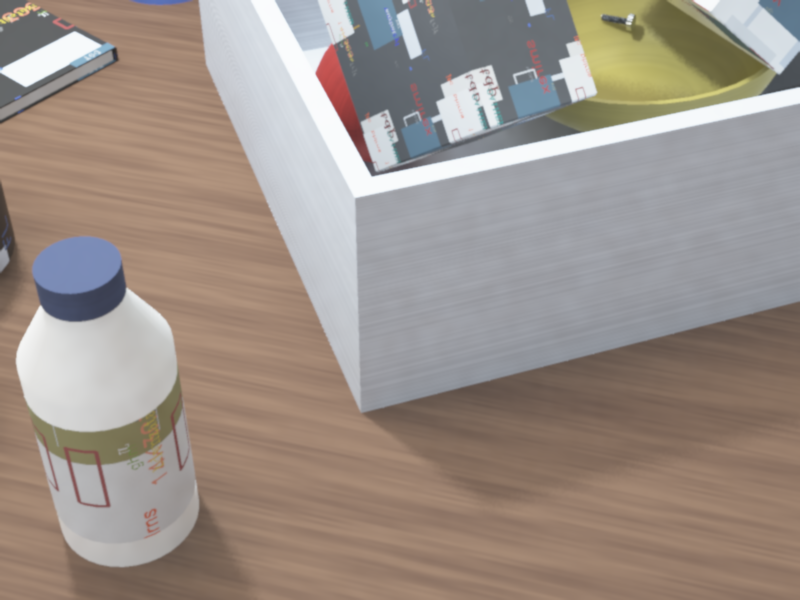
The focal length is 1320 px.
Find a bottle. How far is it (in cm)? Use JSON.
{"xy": [107, 408], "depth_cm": 46.0}
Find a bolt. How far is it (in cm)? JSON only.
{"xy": [621, 20], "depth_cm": 76.5}
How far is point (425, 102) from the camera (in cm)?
59.4
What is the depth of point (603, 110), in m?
0.656
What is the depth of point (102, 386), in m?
0.457
